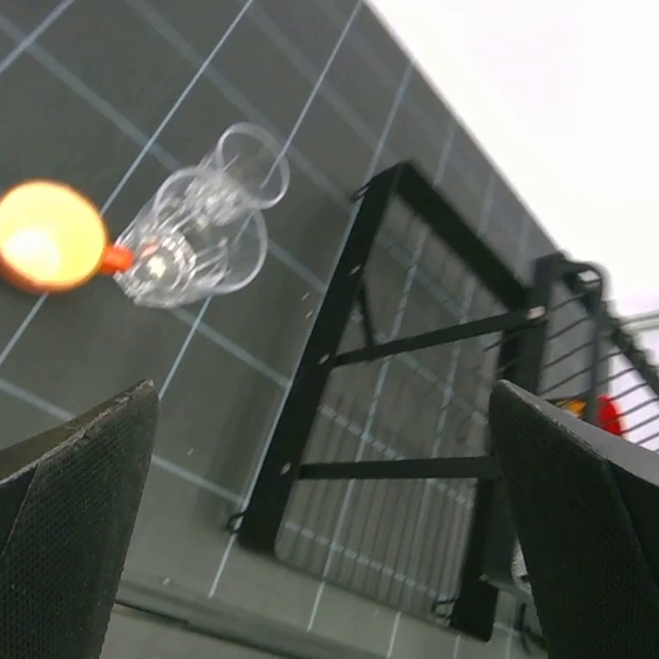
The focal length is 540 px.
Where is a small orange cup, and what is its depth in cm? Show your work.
Location: (48, 240)
Opposite edges: (34, 179), (72, 287)
Span in pixels = √((72 - 34)² + (287 - 179)²) = 114 px
Real span ≈ 6.7 cm
Depth = focal length × real span / span in pixels = 540 × 6.7 / 114 = 31.7 cm
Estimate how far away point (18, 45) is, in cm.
37.5
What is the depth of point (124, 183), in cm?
41.0
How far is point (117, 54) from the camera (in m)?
0.427
